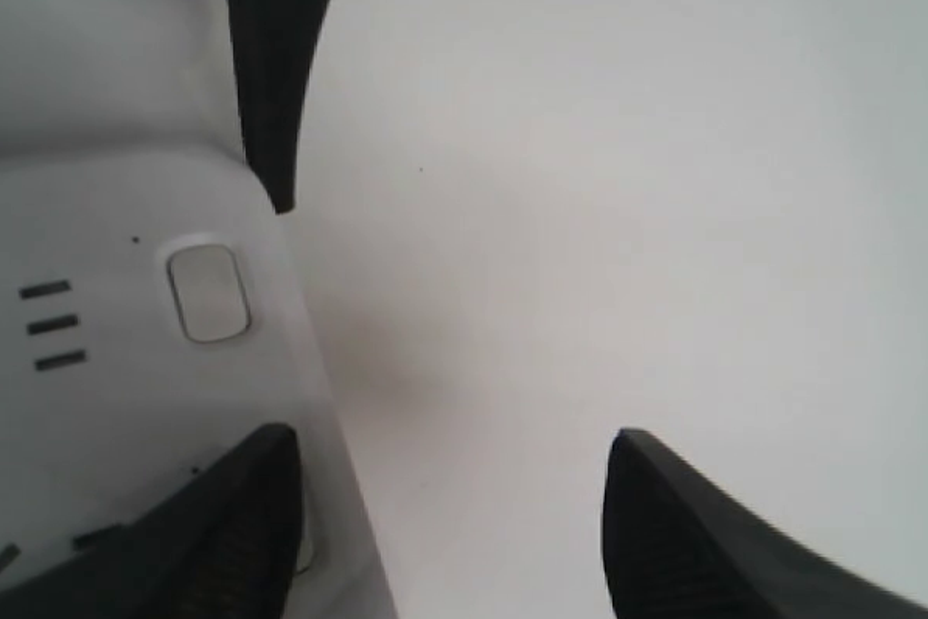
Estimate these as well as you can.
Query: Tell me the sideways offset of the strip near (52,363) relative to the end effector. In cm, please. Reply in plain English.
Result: Measured left/right from the fingertips, the strip near (52,363) sits 6.1 centimeters to the left.
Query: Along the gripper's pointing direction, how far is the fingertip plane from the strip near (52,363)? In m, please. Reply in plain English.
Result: Along the tool axis, the strip near (52,363) sits beyond the tool tip by 0.007 meters.
